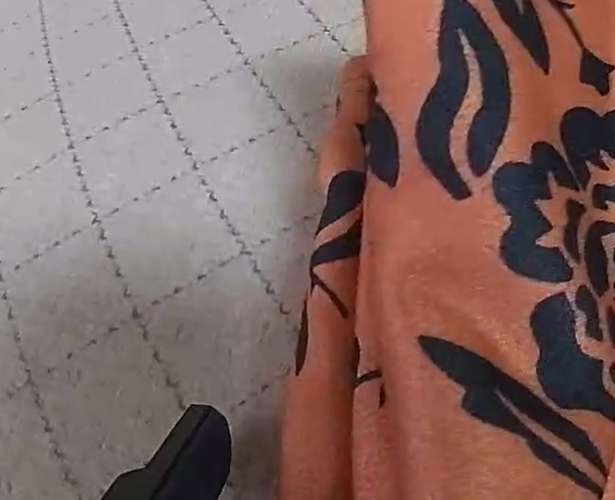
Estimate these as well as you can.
The distance between the camera and the surface at 173,76 comes out to 19.2 centimeters.
When the surface at 341,279 and the surface at 388,312 are compared by camera distance, the farther is the surface at 341,279.
Going straight from the surface at 412,212 to the surface at 341,279 covers 2.4 centimeters.
Seen from the camera, the surface at 395,427 lies at a depth of 8.6 centimeters.
From where the picture was taken, the surface at 412,212 is about 10.0 centimeters away.
From the camera's viewpoint, the farther of the surface at 465,104 and the surface at 66,216 is the surface at 66,216.
Between the surface at 173,76 and the surface at 465,104, the distance is 12.2 centimeters.
